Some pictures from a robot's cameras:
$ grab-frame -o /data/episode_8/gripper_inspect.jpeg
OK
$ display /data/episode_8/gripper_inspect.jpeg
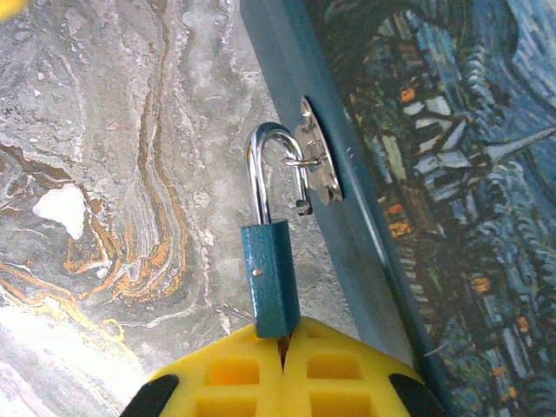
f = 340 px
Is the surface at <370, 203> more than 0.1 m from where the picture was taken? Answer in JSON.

{"value": false}

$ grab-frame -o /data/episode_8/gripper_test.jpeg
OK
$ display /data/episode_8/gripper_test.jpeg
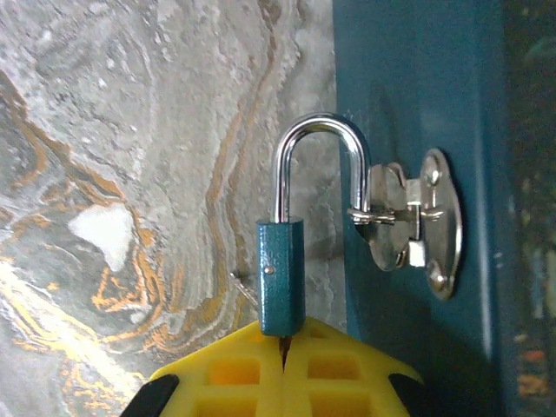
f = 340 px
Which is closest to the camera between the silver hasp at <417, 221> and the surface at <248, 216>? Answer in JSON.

{"value": "silver hasp at <417, 221>"}

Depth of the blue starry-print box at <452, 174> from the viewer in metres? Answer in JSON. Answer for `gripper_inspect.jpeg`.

{"value_m": 0.061}

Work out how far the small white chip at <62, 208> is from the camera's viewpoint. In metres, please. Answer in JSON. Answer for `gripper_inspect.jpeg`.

{"value_m": 0.132}

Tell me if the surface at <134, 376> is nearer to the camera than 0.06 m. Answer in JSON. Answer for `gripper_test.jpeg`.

{"value": false}

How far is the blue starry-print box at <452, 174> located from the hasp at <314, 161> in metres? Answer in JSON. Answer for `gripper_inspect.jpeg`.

{"value_m": 0.030}

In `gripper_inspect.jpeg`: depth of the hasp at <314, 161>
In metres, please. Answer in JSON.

{"value_m": 0.080}

